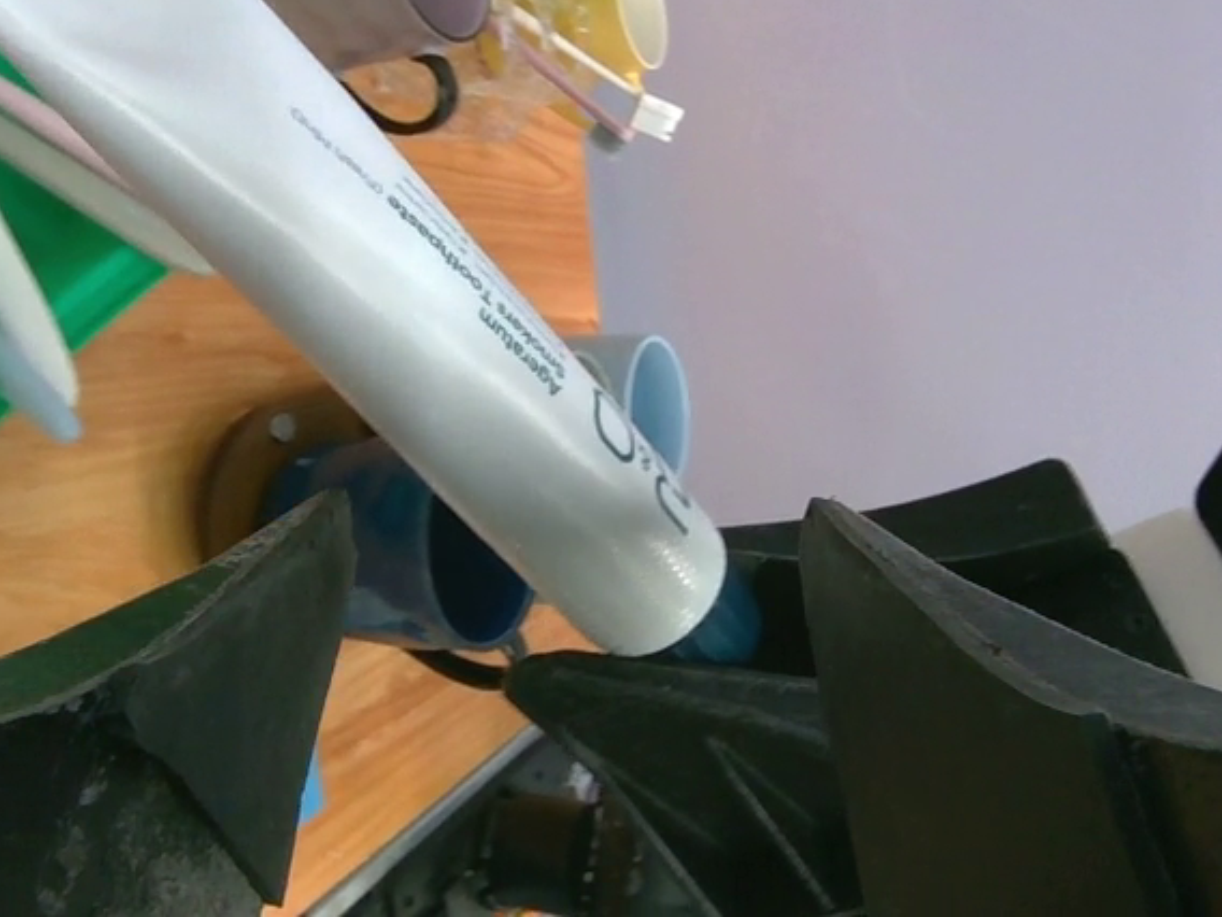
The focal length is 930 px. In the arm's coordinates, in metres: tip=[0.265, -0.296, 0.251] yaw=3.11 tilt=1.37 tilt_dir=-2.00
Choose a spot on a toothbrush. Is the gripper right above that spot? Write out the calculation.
Toothbrush: at (26, 326)
Going straight down, the gripper lands at: (575, 517)
Gap right in the picture ≈ 0.017 m, after correcting for the viewing angle (in raw pixels, the point is left of the landing spot)
Gap up in the picture ≈ 0.063 m
Picture right, in the arm's axes = (cos(yaw), sin(yaw)) = (cos(3.11), sin(3.11)) = (-1.000, 0.032)
Picture up, in the arm's axes = (-sin(yaw), cos(yaw)) = (-0.032, -1.000)
Move = gap right × picture right + gap up × picture up = 0.017 × (-1.000, 0.032) + 0.063 × (-0.032, -1.000) = (-0.019, -0.062) m
Goal = tip + move = (0.265, -0.296) + (-0.019, -0.062) = (0.246, -0.358) m
Distance to move = √((-0.019)² + (-0.062)²) = 0.065 m
Lined up (within 0.02 m)? 0.065 ≥ 0.02, so no
